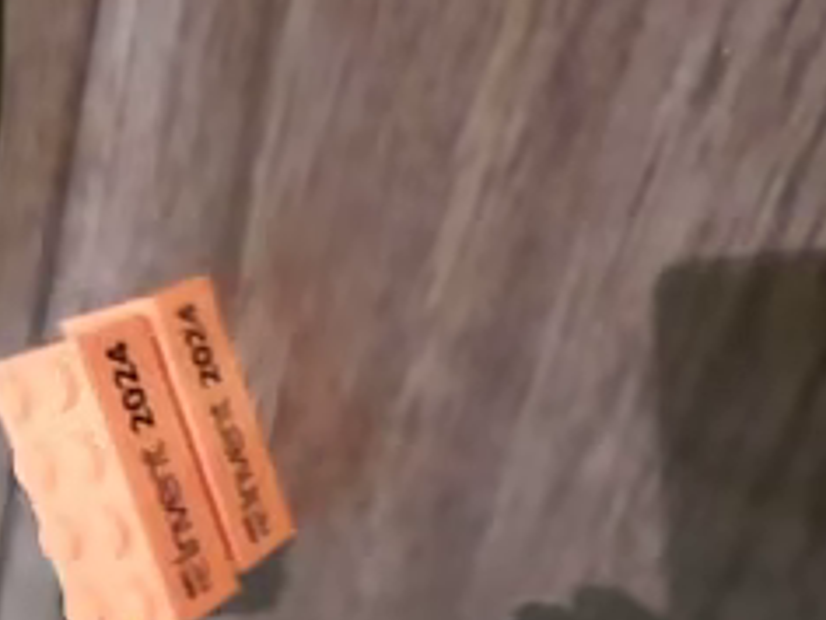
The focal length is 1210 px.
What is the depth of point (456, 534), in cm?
13.8
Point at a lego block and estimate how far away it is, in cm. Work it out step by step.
Location: (89, 415)
Edge pixels: (35, 511), (194, 456)
Size in the image = √((194 − 35)² + (511 − 456)²) = 168 px
Actual size ≈ 2.0 cm
Distance = focal length × actual size ÷ size in the image = 1210 × 2.0 ÷ 168 = 14.4 cm
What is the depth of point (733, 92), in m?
0.109
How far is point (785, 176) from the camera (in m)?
0.108
